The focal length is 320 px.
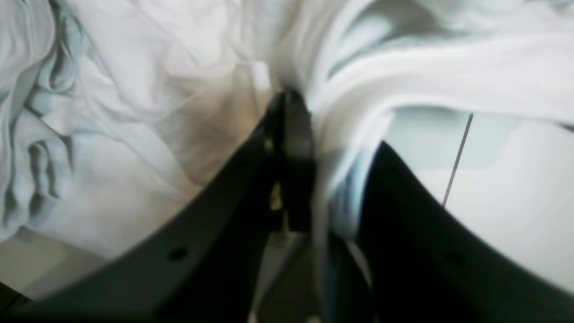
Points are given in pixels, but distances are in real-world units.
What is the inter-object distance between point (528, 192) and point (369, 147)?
0.459ft

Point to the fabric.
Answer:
[144,48]

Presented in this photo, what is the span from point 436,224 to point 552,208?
0.155m

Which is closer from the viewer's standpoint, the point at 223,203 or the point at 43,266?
the point at 223,203

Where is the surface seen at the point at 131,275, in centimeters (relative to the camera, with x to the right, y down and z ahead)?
(-2.5, 1.8, 5.6)

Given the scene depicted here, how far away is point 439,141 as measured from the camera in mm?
178

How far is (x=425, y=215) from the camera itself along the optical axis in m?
0.067

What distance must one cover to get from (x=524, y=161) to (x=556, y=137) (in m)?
0.021

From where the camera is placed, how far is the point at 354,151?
87 millimetres

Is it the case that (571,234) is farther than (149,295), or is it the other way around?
(571,234)

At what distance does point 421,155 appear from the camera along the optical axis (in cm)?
18.2

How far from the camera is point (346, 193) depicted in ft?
0.288

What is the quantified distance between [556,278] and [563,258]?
12 millimetres

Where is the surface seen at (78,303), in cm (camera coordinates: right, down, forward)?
(-3.0, 2.0, 5.0)

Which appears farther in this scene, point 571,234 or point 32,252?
point 32,252

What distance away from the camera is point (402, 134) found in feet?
0.602

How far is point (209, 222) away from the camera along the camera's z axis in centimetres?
6.7

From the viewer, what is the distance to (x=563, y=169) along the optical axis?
16.3 centimetres
